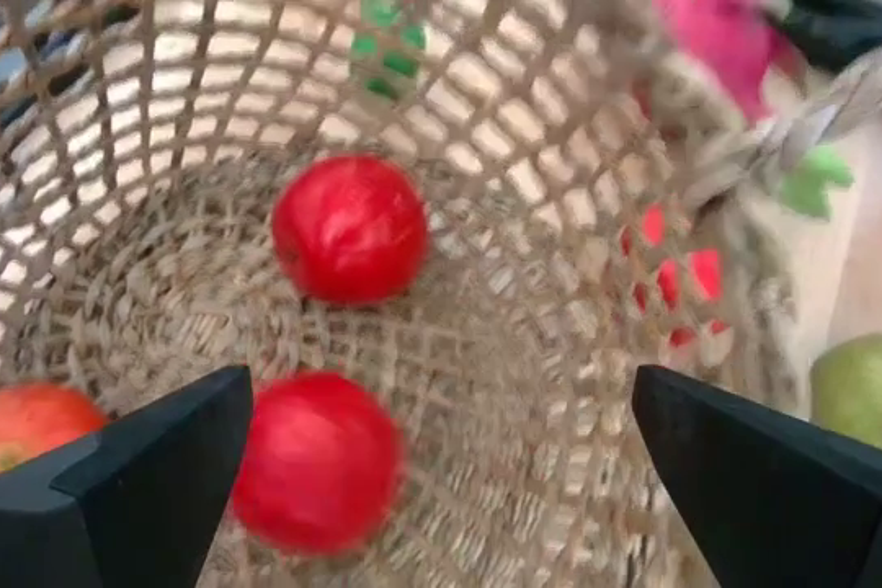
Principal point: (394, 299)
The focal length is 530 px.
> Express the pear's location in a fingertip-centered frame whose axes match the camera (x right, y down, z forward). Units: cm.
(23.0, 1.7, 15.8)
